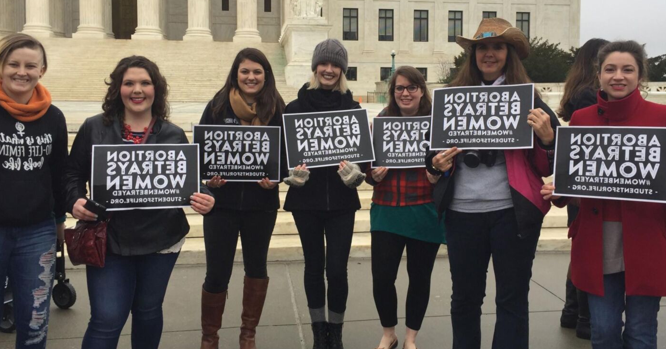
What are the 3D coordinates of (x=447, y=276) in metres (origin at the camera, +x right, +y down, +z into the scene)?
(1.32, 1.18, 6.95)

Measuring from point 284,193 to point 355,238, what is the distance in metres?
1.74

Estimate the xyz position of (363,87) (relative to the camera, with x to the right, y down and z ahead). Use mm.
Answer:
(2479, -7040, 49035)

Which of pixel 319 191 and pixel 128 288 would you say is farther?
pixel 319 191

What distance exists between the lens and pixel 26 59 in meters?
3.48

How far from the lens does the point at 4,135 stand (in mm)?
3418

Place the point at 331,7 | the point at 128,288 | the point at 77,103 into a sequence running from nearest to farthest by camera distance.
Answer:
the point at 128,288 < the point at 77,103 < the point at 331,7

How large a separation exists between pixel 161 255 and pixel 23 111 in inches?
44.4

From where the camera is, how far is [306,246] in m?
4.53

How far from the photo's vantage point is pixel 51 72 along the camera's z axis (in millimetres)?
27677

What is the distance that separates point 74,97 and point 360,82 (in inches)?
1104

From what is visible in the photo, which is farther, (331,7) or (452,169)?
(331,7)

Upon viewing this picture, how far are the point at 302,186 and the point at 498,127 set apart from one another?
1.48m

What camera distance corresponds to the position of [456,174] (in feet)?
12.8

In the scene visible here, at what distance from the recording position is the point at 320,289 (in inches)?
179

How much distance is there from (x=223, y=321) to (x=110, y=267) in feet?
6.97

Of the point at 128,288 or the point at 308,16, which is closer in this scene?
the point at 128,288

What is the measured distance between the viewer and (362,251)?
25.3 feet

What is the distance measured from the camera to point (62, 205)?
3.81 metres

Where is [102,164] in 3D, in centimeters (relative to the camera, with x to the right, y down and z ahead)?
(-140, -6, 374)

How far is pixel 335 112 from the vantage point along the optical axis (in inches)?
179

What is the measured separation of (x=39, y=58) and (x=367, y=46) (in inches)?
1919

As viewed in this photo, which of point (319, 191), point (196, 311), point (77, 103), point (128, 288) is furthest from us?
point (77, 103)
